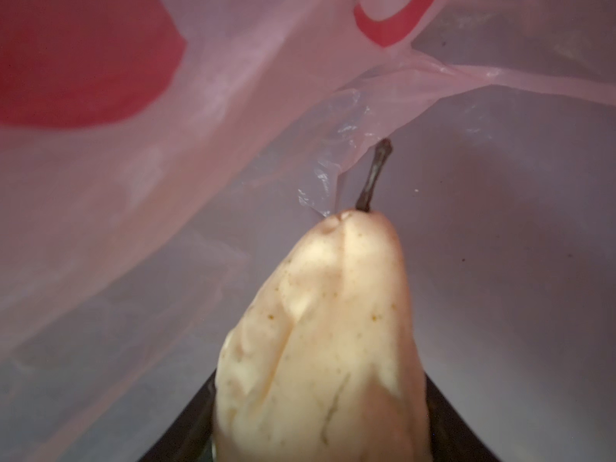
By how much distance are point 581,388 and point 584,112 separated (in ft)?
0.61

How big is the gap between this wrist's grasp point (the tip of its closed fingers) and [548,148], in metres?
0.24

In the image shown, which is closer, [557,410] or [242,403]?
[242,403]

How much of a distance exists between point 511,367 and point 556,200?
120 millimetres

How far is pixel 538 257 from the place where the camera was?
189 millimetres

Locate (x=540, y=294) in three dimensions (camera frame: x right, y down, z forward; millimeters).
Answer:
(168, 43, 185)

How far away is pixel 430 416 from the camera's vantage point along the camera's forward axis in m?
0.07

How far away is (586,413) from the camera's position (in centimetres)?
16.5

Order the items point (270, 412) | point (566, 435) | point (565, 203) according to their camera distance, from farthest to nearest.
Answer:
point (565, 203) > point (566, 435) > point (270, 412)

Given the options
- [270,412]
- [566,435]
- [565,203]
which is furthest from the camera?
[565,203]

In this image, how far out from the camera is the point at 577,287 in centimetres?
17.7

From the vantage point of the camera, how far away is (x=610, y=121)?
0.18m

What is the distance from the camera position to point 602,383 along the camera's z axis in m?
0.17

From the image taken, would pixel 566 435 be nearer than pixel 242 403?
No

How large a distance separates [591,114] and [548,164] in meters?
0.04

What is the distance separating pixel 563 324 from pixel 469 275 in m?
0.06

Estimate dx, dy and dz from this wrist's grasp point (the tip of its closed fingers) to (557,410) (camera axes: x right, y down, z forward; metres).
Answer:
(0.165, 0.063, 0.076)

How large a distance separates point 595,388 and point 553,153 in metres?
0.15

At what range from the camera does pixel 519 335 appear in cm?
18.6

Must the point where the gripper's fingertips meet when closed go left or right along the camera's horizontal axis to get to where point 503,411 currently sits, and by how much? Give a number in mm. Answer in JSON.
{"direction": "right", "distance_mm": 137}

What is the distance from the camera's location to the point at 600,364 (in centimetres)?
16.6

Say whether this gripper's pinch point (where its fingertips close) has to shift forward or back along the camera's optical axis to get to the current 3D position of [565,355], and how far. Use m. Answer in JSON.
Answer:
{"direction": "forward", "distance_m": 0.078}

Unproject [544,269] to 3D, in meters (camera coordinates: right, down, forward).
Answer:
(0.173, 0.026, 0.186)

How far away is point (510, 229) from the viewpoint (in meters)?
0.20

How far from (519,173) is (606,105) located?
7.1 centimetres

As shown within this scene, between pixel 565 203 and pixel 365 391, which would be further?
pixel 565 203

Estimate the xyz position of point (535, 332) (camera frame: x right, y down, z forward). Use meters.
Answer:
(0.162, 0.068, 0.183)
